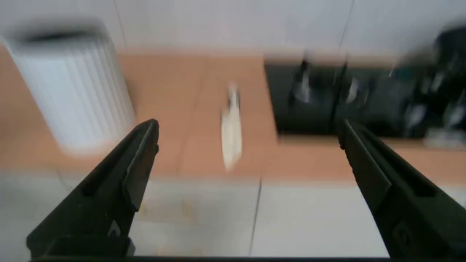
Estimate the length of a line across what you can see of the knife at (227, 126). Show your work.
Actual size ~ 4.4 cm
Opposite edges: (220, 127), (241, 126)
Size in pixels = sqrt((241 - 220)**2 + (127 - 126)**2) = 21 px
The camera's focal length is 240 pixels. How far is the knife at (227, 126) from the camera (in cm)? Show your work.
Depth = focal length * actual size / size in pixels = 240 * 4.4 / 21 = 50.3 cm
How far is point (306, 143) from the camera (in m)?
0.504
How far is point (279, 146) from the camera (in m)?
0.492
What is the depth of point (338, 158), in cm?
47.3
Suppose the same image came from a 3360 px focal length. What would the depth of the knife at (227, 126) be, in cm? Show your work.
Depth = focal length * actual size / size in pixels = 3360 * 4.4 / 21 = 704.0 cm
